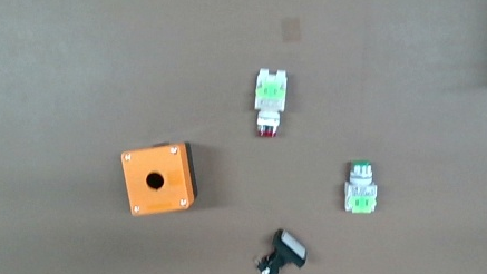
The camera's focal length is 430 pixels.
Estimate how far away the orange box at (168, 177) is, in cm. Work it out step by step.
Real size ≈ 8.0 cm
Endpoints: (126, 184), (193, 174)
Size in pixels = √((193 − 126)² + (184 − 174)²) = 68 px
Depth = focal length × real size ÷ size in pixels = 430 × 8.0 ÷ 68 = 50.6 cm
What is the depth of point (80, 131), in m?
0.569
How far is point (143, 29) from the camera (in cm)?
55.1
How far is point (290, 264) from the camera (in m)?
0.587
